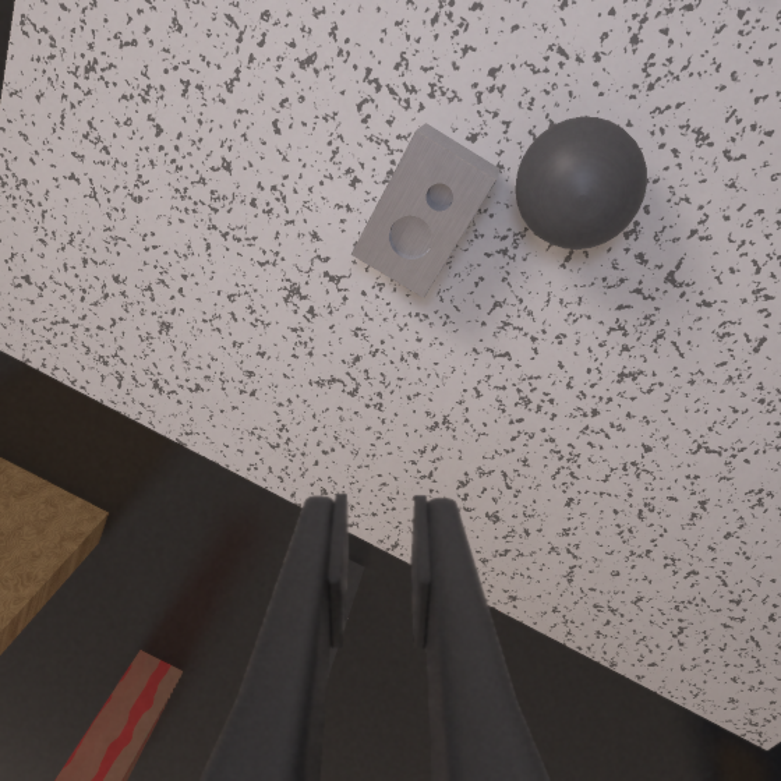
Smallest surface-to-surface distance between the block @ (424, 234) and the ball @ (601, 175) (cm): 1.0
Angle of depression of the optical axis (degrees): 60
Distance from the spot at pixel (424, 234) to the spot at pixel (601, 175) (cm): 10.5
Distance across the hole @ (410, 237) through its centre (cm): 2.5
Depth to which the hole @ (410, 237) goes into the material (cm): 0.7
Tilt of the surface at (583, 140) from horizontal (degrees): 50
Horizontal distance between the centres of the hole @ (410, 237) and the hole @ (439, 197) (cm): 2.8
